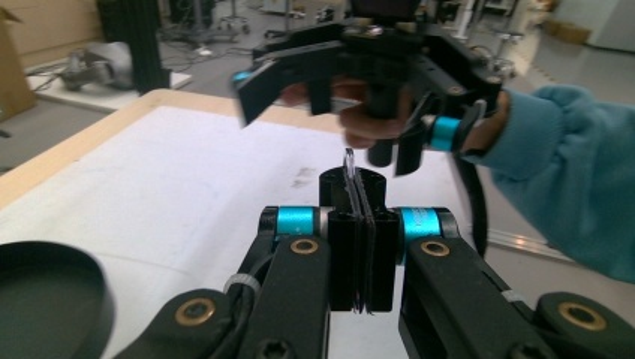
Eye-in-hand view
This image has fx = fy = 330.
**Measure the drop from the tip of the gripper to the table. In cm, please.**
18.1

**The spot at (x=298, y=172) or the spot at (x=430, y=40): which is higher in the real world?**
spot at (x=430, y=40)

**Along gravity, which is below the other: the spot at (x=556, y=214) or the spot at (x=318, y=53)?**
spot at (x=556, y=214)

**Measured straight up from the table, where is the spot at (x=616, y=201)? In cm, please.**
12.4

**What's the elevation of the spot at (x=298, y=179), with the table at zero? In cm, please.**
0.0

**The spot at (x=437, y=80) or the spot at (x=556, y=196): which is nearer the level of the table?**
spot at (x=556, y=196)

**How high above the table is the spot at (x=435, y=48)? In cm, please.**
21.3

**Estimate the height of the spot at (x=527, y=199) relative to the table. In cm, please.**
10.5

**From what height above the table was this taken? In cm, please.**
25.0

